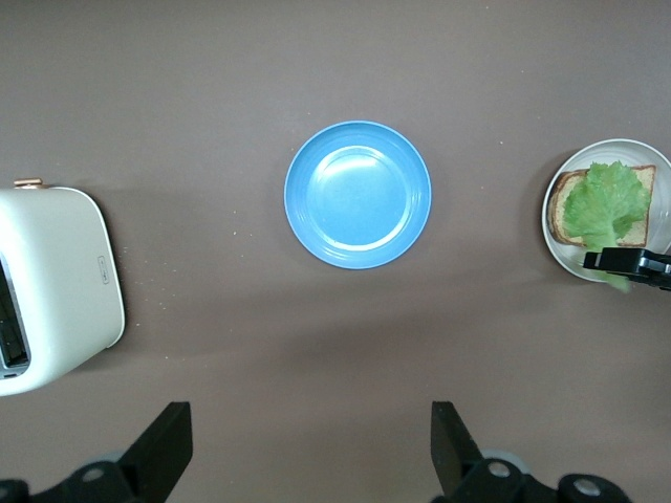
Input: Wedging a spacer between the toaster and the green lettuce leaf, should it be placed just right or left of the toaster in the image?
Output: Right.
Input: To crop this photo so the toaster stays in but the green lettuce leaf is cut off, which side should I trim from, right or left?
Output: Right.
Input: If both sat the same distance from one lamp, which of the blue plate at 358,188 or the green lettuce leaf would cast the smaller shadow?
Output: The green lettuce leaf.
